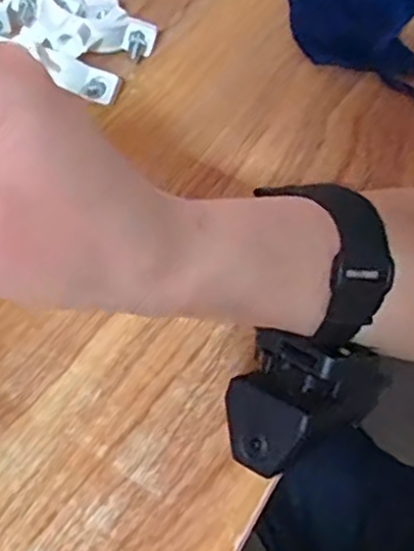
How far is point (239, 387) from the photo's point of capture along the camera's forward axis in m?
0.253

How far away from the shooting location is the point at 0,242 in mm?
164

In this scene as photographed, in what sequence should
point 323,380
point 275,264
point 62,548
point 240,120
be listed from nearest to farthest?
point 275,264 → point 323,380 → point 62,548 → point 240,120

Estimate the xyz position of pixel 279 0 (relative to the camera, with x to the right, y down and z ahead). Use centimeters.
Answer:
(4.7, -17.9, 44.2)

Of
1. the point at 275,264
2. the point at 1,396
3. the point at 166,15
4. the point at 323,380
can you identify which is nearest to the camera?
the point at 275,264

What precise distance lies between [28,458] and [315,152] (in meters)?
0.218

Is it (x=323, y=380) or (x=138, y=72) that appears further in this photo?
(x=138, y=72)

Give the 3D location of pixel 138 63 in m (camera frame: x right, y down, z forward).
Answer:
(-0.042, -0.130, 0.410)

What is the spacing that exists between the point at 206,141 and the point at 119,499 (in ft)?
0.650

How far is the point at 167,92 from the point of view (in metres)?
0.405

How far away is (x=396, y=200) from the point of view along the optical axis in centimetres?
28.7

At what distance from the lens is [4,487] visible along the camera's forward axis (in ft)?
0.938

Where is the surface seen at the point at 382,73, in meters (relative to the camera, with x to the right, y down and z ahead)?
(0.103, -0.120, 0.410)

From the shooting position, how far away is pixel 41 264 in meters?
0.170

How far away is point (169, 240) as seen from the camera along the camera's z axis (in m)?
0.195

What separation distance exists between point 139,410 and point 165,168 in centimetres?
13.5

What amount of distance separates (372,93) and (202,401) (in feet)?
0.688

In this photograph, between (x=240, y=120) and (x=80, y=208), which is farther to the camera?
(x=240, y=120)

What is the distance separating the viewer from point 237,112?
0.399m

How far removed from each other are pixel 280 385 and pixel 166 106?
20.8 centimetres

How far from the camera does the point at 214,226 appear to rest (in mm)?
209

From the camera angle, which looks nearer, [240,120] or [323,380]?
[323,380]

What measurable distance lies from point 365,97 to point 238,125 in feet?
0.247
